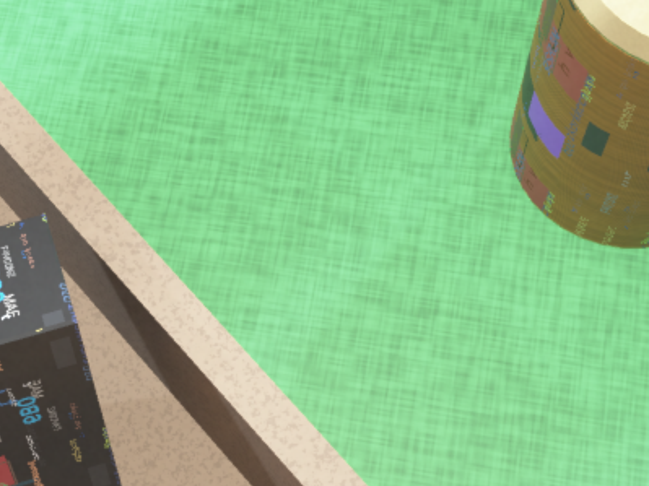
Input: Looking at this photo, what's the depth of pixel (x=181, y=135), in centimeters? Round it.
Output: about 47 centimeters
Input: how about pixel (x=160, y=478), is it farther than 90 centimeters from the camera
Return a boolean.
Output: false
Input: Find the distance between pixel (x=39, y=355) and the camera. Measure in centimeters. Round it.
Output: about 33 centimeters
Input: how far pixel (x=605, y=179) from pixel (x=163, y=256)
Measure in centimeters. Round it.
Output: about 14 centimeters
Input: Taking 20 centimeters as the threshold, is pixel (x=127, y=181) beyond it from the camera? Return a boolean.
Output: true
